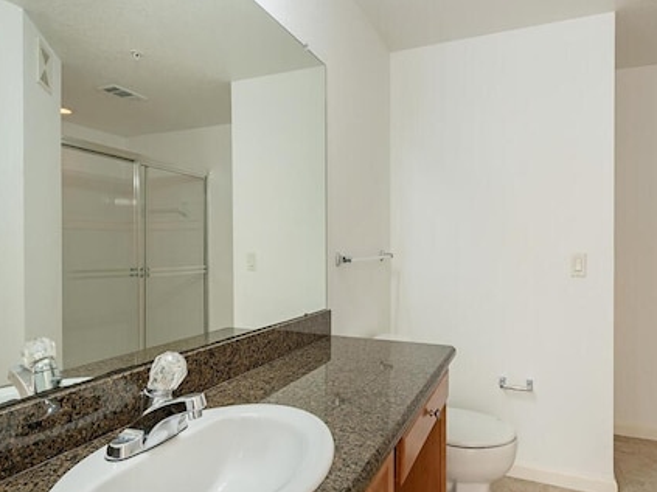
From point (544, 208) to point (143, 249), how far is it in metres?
1.80

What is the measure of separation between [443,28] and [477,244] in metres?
1.14

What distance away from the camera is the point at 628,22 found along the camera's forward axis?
1.85 m

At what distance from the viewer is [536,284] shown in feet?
6.43

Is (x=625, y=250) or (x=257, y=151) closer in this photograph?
(x=257, y=151)

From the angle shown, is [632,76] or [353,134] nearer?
[353,134]

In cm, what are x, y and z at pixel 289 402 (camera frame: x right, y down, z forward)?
(-8, 35, 93)

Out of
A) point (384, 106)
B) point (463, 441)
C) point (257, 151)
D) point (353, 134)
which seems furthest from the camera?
point (384, 106)

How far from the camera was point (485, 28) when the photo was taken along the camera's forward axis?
79.4 inches

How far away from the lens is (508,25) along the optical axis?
1.97 m

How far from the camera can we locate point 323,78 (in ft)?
5.28

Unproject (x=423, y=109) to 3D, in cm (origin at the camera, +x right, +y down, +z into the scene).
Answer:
(55, -77, 225)

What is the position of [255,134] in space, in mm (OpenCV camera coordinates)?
(-213, -347, 1300)

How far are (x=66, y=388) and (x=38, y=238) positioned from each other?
0.27 metres

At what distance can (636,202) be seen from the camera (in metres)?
2.29

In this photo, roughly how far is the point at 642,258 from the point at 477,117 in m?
1.37

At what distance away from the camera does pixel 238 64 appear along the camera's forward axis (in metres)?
1.24

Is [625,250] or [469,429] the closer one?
[469,429]

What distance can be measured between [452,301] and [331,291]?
0.84 metres

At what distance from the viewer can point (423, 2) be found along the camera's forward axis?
6.07ft

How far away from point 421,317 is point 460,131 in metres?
1.06

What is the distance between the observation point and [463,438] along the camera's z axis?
1.59 meters

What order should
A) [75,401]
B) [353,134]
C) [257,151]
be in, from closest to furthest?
[75,401] → [257,151] → [353,134]
